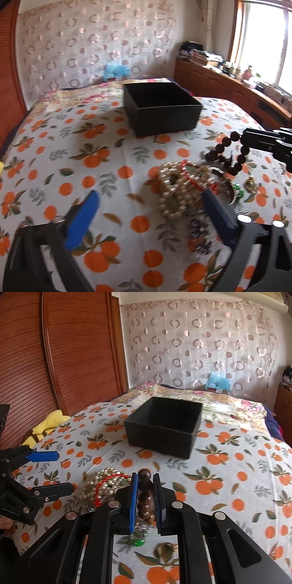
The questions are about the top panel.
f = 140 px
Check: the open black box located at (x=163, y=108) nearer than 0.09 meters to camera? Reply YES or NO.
NO.

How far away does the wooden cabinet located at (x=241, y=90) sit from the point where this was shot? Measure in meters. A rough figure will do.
Its depth is about 1.06 meters.

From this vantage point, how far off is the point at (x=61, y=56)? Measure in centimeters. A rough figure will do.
Roughly 133 centimeters from the viewpoint.

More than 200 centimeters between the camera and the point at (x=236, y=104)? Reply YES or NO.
NO.

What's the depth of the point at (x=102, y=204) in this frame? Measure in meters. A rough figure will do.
0.15 meters.

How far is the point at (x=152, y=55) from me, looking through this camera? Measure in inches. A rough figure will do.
Around 70 inches.

